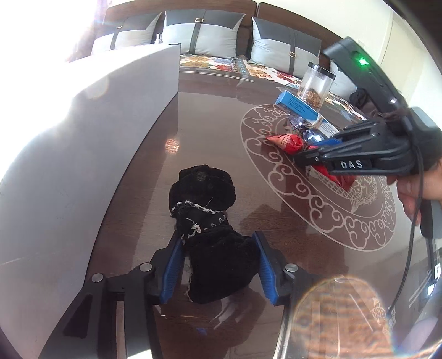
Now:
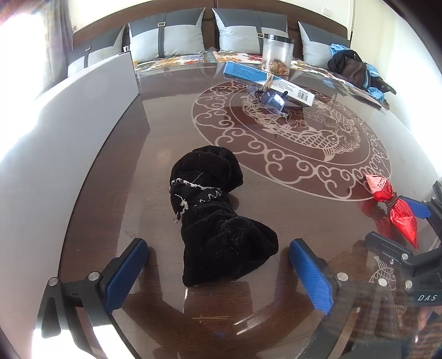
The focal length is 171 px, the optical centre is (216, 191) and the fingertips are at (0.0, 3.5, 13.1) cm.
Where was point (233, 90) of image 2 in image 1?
[276, 116]
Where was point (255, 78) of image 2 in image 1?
[307, 115]
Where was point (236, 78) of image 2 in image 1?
[285, 108]
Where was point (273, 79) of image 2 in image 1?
[322, 122]
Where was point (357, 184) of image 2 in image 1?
[370, 236]
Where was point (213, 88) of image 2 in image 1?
[258, 109]
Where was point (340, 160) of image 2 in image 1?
[361, 211]
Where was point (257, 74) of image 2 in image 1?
[309, 111]
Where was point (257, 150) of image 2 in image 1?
[303, 193]
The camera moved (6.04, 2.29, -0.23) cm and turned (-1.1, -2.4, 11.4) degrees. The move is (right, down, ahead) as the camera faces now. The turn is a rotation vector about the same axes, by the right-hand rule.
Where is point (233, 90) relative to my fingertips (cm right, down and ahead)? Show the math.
Same point in image 1: (276, 116)
Lens distortion: too large to triangulate
Depth by eye ≈ 27.1 cm
Right of the camera ≈ 3.1 cm
Down from the camera ≈ -18.5 cm
Offset = (right, down, depth) − fingertips = (3.1, -18.5, 27.1) − (0.0, 3.5, 13.1) = (3.1, -22.0, 14.0) cm
Between the fingers? no
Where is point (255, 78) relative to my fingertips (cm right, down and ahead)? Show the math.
Same point in image 1: (307, 115)
Lens distortion: too large to triangulate
Depth by eye ≈ 19.3 cm
Right of the camera ≈ 5.5 cm
Down from the camera ≈ -15.7 cm
Offset = (right, down, depth) − fingertips = (5.5, -15.7, 19.3) − (0.0, 3.5, 13.1) = (5.5, -19.2, 6.2) cm
Between the fingers? no
